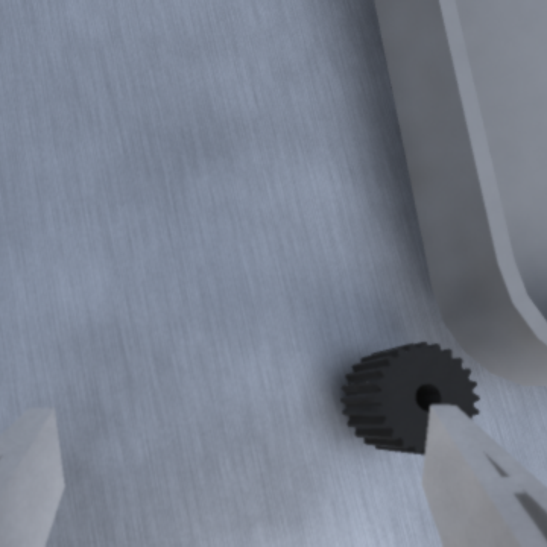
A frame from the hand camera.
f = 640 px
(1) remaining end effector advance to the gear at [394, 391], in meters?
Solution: 0.022 m
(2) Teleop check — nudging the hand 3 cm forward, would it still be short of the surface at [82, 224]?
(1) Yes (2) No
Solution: 1
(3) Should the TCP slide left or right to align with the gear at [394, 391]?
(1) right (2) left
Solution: 1
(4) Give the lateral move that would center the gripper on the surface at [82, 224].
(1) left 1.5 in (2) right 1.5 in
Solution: 1
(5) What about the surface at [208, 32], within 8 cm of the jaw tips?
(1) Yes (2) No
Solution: 2
